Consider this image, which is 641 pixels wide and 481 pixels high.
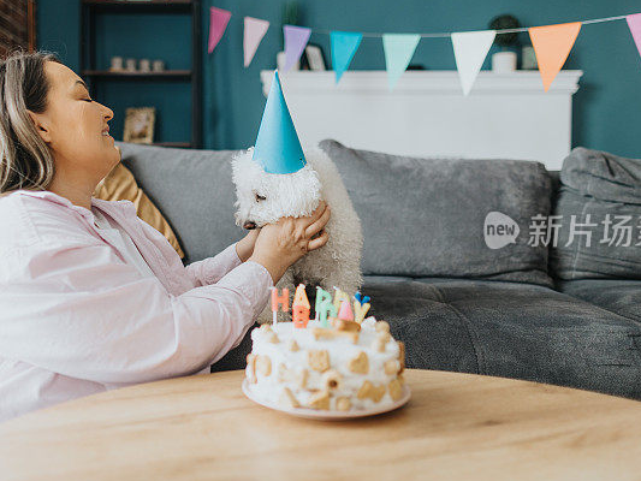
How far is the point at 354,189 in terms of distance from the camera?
218 centimetres

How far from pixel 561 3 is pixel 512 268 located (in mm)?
2665

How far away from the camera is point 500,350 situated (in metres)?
1.45

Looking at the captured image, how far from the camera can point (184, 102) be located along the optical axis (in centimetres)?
411

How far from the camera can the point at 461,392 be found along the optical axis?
2.60 ft

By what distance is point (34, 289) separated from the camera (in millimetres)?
786

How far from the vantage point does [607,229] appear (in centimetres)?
228

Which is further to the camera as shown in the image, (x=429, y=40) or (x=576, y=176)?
(x=429, y=40)

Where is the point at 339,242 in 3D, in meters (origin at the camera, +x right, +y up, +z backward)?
(0.04, 0.00, -1.50)

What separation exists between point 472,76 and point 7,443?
2.52 meters

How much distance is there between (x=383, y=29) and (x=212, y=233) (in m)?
2.58

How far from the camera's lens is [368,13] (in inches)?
161

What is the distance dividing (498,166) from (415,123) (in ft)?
5.63

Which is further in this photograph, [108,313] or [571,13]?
[571,13]

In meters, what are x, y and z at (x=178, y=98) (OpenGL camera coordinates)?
(-0.91, 0.92, -4.10)

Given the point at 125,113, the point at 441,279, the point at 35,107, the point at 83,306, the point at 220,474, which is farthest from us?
the point at 125,113

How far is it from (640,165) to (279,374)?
6.93 ft

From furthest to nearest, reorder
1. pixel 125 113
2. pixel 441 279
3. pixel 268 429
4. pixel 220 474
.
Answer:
pixel 125 113 > pixel 441 279 > pixel 268 429 > pixel 220 474

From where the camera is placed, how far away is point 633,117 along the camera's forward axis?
4215 mm

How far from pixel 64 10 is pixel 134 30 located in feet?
1.55

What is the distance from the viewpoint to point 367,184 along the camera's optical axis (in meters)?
2.17

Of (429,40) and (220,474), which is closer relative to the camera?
(220,474)

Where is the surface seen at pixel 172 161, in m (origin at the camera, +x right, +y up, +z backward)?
(-0.50, 0.27, -2.14)
